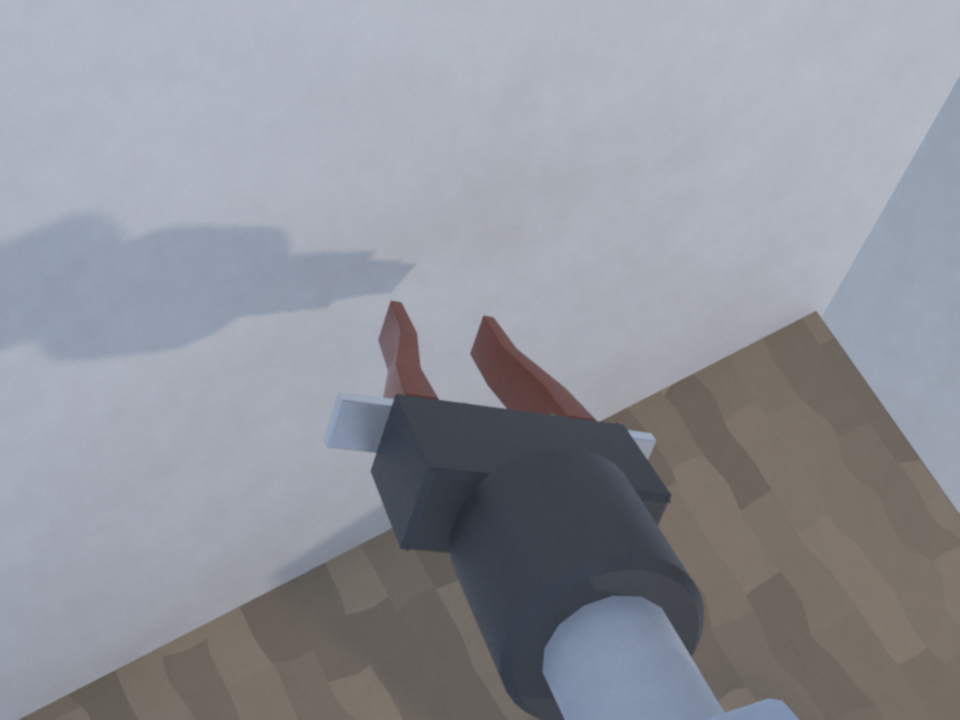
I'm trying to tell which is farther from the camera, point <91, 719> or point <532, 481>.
Point <91, 719>

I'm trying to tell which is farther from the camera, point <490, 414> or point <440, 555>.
Point <440, 555>

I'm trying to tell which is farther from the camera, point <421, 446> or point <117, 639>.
Point <117, 639>

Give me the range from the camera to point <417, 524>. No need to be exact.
457 millimeters

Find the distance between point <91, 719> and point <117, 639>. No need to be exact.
70 millimeters

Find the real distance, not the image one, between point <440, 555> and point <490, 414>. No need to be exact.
434 millimeters

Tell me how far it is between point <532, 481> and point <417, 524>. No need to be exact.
43 millimeters

